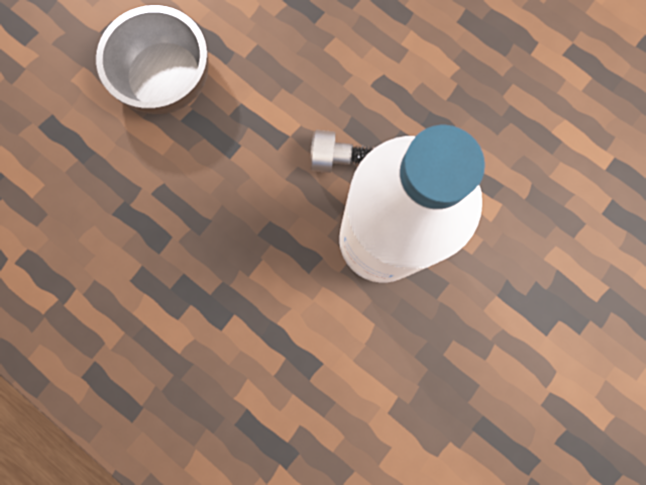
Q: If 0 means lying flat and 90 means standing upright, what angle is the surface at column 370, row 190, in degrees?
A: 62
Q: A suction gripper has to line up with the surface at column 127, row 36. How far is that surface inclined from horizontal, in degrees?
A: 74
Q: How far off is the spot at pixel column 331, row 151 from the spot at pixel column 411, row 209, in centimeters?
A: 14.8
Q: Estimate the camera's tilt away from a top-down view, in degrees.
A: 9
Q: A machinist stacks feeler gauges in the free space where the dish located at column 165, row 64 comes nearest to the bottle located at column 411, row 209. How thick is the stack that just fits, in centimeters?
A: 14.4
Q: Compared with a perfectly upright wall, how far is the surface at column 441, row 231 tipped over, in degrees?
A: 29
